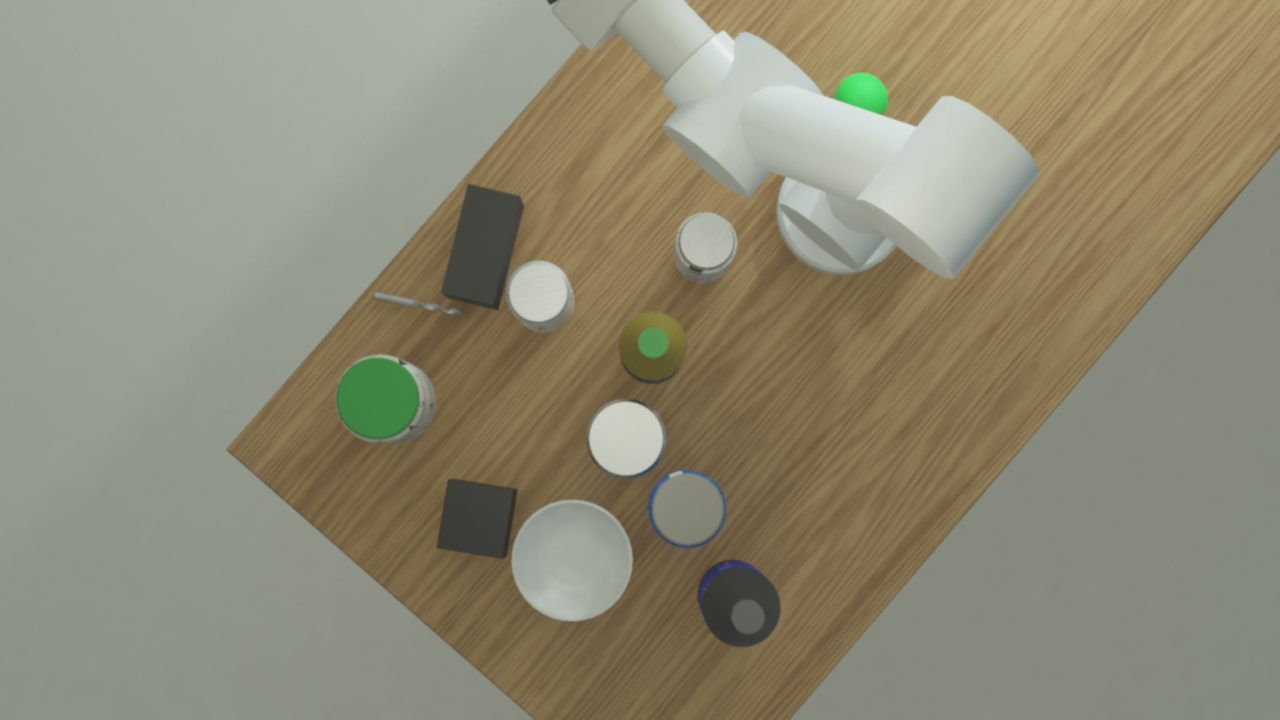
**Question:** Tell me the distance from the viewpoint to pixel (1029, 101).
**Answer:** 7.1 ft

**Question:** How far does the bowl at (572, 560) lie from the point of view of this shot?
**Answer:** 7.0 ft

**Question:** Along the viewing direction, how far away is the jar at (704, 247)?
**Answer:** 6.6 ft

**Question:** the depth at the bottle at (738, 603)?
**Answer:** 6.0 ft

**Question:** How far away from the viewer does pixel (483, 499) sit?
**Answer:** 6.8 ft

**Question:** distance from the bottle at (738, 603) to the jar at (704, 247)?
**Answer:** 1.3 ft

**Question:** Does the camera see pixel (721, 562) at a greater distance than pixel (700, 59)? Return a boolean.
**Answer:** true

**Question:** From this vantage point, how far off is pixel (608, 454)?
**Answer:** 6.9 ft

